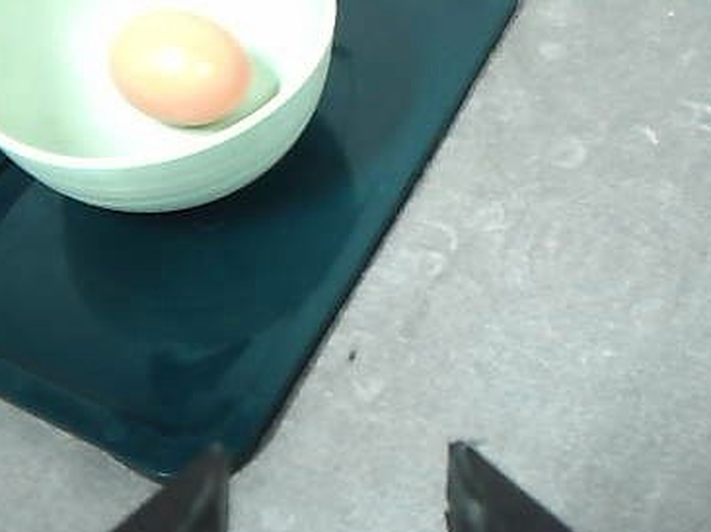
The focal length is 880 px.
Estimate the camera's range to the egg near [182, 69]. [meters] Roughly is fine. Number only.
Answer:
0.33
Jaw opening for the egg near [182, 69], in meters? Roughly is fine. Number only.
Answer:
0.06
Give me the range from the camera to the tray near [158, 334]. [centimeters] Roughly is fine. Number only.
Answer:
30
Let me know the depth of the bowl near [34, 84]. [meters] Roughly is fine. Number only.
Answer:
0.33
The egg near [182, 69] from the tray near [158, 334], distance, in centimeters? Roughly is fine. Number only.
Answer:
10
